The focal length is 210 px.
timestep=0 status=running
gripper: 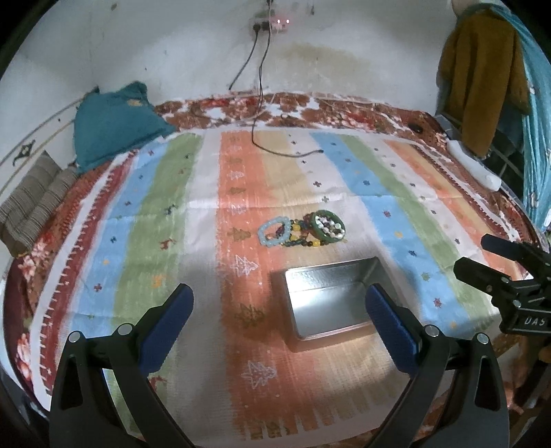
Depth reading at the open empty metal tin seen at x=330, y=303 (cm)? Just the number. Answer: 28.7
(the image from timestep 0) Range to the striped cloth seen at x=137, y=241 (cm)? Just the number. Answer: 33.5
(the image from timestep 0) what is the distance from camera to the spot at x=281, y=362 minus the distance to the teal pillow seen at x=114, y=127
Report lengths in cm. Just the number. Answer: -31.8
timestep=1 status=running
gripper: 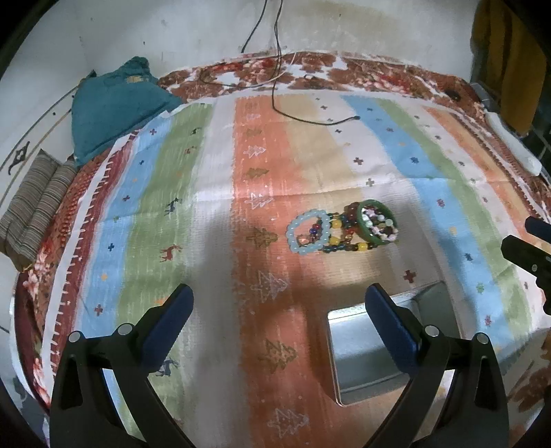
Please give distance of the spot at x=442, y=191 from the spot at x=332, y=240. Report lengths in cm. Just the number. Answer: 26.7
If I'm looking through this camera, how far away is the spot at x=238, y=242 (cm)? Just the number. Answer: 27.6
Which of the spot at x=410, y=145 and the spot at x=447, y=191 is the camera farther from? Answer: spot at x=410, y=145
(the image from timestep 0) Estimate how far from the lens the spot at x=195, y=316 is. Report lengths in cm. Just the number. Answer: 25.3
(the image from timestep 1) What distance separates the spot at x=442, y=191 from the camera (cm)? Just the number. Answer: 32.0
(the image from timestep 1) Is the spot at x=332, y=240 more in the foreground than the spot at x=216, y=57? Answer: yep
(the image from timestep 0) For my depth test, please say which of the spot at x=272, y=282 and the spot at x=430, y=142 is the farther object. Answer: spot at x=430, y=142
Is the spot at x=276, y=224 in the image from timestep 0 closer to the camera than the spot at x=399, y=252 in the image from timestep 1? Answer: nope
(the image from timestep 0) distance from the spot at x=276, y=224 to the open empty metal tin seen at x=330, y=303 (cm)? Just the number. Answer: 17.7
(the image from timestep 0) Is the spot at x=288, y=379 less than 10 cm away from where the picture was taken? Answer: nope
